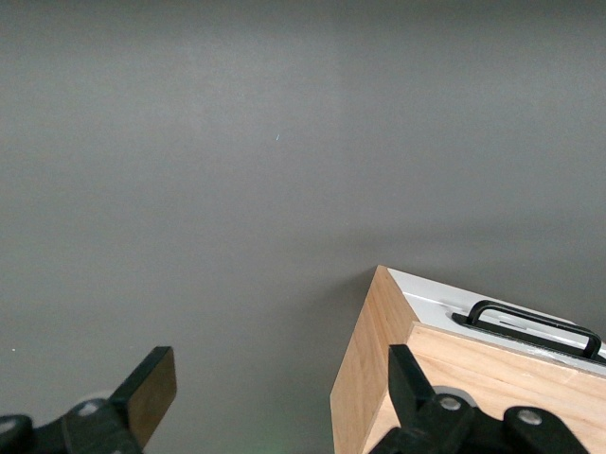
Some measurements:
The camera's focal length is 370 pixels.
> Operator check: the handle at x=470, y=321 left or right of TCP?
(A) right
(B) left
A
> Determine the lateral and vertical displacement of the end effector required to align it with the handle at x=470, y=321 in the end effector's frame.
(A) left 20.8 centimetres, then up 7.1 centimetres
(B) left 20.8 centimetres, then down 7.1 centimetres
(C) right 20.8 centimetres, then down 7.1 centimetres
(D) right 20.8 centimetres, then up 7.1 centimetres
C
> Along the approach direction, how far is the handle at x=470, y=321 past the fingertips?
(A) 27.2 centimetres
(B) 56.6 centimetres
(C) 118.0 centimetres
A
